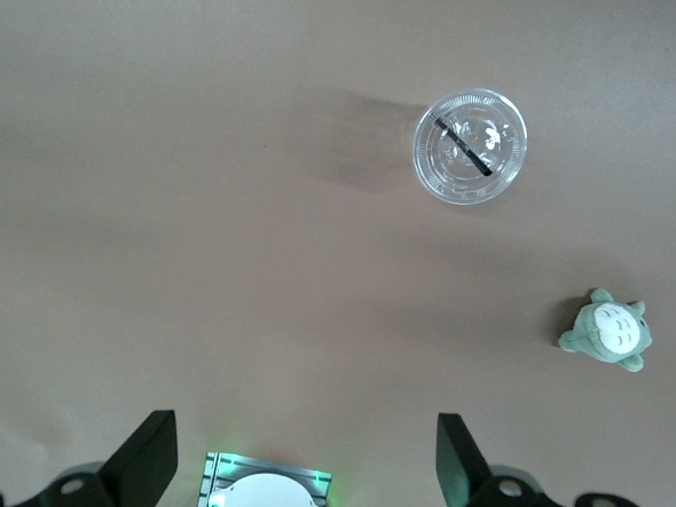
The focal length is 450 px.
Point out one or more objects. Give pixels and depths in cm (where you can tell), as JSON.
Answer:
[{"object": "grey-green plush", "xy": [607, 333], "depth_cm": 52.8}, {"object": "clear plastic cup", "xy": [470, 145]}]

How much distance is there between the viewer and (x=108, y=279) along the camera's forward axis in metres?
0.57

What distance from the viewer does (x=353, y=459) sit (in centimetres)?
67.5

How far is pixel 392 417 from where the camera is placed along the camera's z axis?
648 millimetres

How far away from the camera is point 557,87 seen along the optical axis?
496 mm

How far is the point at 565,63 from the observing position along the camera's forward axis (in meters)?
0.49

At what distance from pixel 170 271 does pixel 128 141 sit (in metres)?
0.17

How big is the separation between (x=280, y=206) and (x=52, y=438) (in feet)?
1.67

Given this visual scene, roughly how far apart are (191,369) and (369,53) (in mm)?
469

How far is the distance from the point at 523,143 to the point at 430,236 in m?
0.19

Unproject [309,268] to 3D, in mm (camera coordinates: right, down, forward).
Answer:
(-36, 19, 568)

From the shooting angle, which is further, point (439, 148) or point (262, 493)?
point (262, 493)

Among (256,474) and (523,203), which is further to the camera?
(256,474)

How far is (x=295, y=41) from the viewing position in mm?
480

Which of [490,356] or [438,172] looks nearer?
[438,172]

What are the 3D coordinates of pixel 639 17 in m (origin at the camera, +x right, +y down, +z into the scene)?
(0.322, -0.252, 0.473)

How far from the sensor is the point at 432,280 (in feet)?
1.88

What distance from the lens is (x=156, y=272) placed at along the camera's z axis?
0.57m
